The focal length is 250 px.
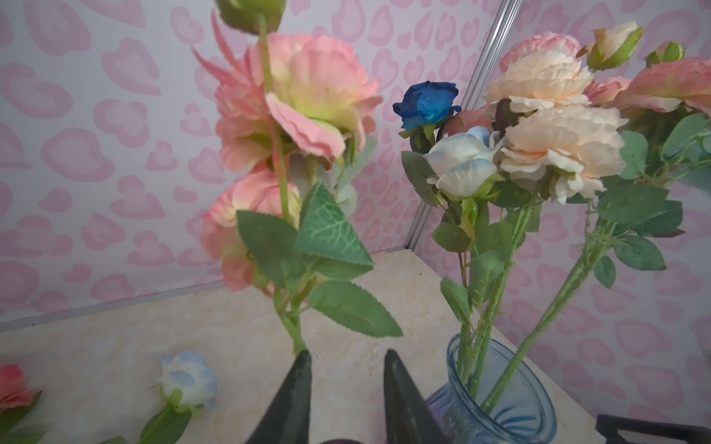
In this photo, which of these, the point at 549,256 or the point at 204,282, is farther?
the point at 549,256

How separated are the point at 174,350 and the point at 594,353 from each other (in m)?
0.83

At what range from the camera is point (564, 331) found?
1.892 ft

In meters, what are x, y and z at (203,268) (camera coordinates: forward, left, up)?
(0.528, 0.302, -0.093)

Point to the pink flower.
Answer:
(315, 84)

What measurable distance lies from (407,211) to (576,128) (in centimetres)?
64.3

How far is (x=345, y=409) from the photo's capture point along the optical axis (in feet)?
1.29

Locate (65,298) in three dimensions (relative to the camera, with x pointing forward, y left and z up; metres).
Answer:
(0.420, 0.475, -0.122)

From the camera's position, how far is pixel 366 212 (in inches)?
28.06

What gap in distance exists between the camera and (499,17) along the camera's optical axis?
0.60 meters

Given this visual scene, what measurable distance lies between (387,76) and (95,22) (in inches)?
18.39

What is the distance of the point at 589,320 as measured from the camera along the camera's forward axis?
540 millimetres

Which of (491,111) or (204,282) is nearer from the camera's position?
(491,111)

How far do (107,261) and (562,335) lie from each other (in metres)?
0.95

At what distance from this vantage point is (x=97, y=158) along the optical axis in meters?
0.36

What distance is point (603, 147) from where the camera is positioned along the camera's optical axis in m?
0.17

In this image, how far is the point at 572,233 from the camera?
0.55 meters

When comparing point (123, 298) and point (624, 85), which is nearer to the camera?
point (624, 85)
